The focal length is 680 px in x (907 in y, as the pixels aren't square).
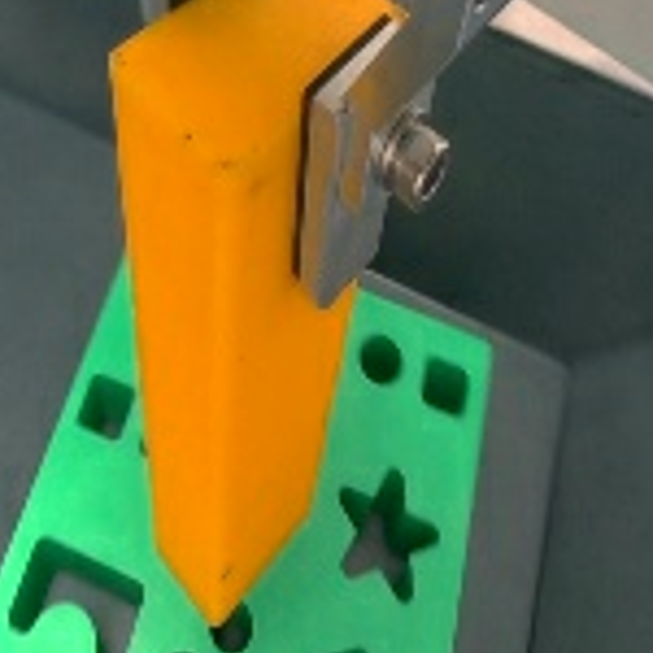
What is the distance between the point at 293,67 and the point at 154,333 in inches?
2.40

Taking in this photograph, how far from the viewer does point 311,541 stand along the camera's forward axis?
0.36m

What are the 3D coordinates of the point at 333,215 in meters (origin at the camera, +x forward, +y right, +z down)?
(0.130, 0.001, -0.016)

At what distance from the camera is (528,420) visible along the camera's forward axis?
1.551ft

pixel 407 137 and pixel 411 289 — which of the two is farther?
pixel 411 289

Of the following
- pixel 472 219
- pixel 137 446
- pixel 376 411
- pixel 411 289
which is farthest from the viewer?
pixel 411 289

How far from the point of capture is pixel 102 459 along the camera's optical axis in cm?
36.3

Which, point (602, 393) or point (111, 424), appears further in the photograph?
point (602, 393)

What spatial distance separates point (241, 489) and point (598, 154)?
1.016 feet

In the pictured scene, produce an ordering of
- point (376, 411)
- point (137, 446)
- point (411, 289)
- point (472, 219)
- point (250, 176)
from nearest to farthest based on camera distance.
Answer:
point (250, 176) < point (137, 446) < point (376, 411) < point (472, 219) < point (411, 289)

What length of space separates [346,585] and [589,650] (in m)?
0.14

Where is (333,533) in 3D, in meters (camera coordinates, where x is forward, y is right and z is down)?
(0.369, 0.003, 0.083)

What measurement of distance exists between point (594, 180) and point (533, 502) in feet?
0.50

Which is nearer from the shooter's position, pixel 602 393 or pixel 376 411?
pixel 376 411

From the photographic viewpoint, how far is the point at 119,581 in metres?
0.35

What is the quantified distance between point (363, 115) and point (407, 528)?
0.30 m

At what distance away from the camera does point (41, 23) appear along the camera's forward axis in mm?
477

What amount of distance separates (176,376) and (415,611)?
239 mm

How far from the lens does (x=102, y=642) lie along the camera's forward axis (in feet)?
1.20

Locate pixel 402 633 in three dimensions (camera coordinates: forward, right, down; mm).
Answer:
(355, 38, 118)

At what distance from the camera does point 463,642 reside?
0.41 meters

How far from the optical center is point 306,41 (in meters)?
0.13

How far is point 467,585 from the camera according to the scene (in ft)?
1.39
